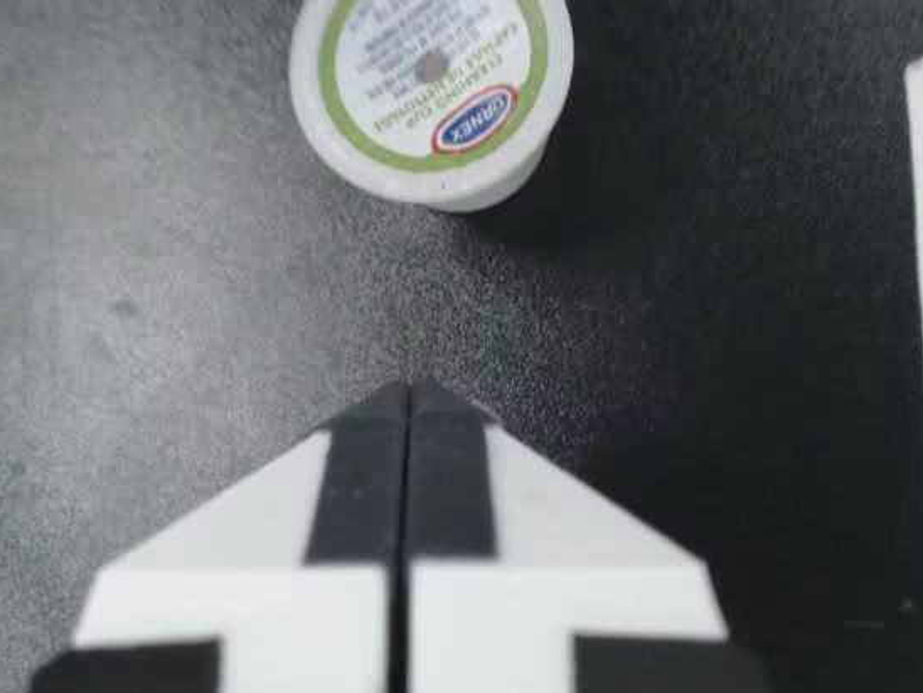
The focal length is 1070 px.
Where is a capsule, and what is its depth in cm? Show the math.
Position in the image: (432, 86)
Edges: (293, 106), (563, 106)
Size in the image = 563 - 293 = 270 px
Real size ~ 5.0 cm
Distance from the camera = focal length * real size / size in the image = 1070 * 5.0 / 270 = 19.8 cm
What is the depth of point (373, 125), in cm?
20.0
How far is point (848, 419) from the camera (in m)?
0.209
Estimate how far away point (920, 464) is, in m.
0.206
